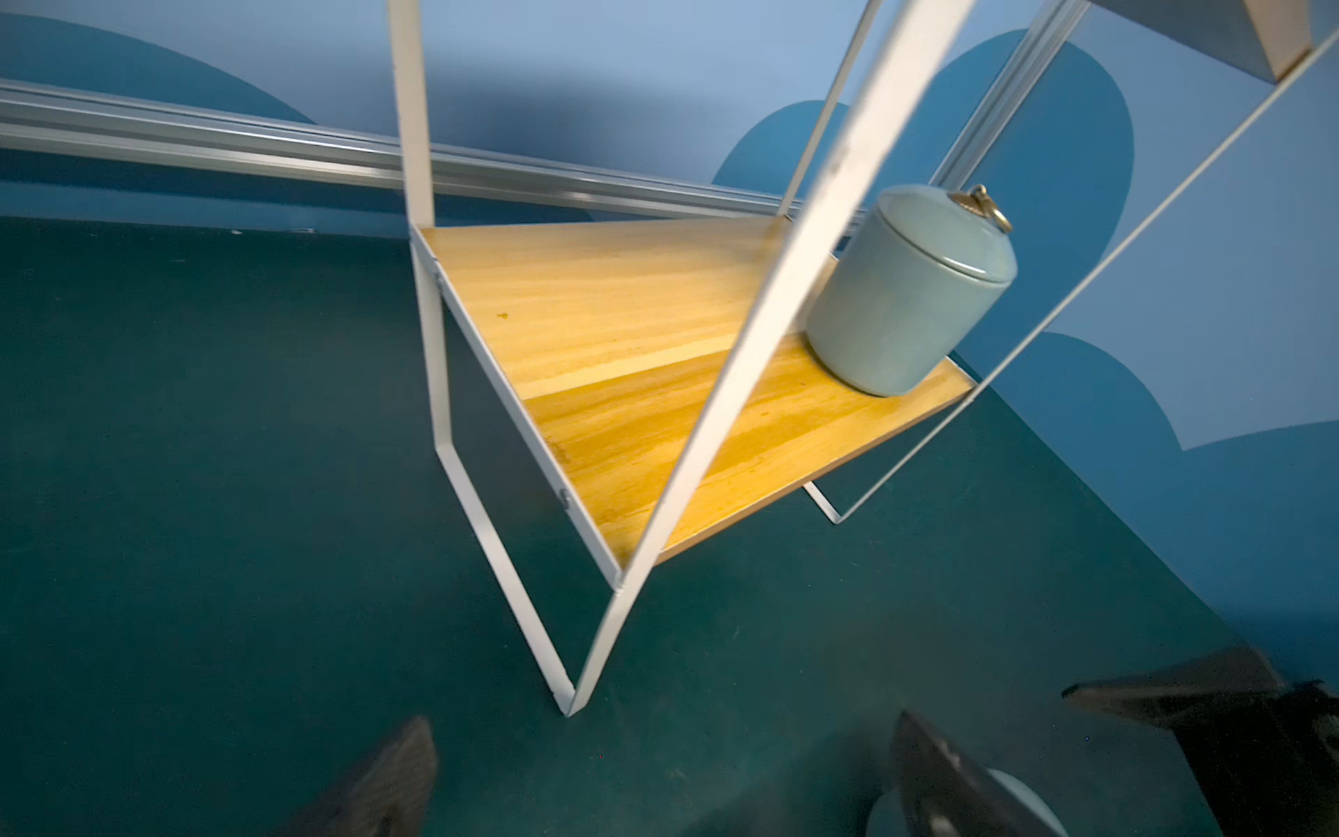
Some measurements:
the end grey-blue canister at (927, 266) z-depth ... 8 inches.
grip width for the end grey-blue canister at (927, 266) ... 3 inches.
